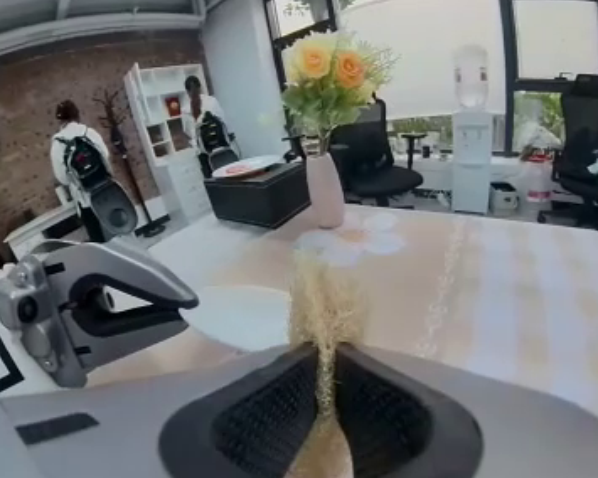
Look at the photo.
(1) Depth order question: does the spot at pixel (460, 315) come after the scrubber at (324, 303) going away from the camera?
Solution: yes
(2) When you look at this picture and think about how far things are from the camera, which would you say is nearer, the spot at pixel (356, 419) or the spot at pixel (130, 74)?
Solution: the spot at pixel (356, 419)
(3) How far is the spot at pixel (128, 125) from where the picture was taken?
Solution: 252.5 cm
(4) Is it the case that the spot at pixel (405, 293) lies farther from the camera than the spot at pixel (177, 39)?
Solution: no
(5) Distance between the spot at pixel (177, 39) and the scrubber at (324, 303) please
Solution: 398.4 cm
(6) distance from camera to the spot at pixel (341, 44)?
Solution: 23.6 cm
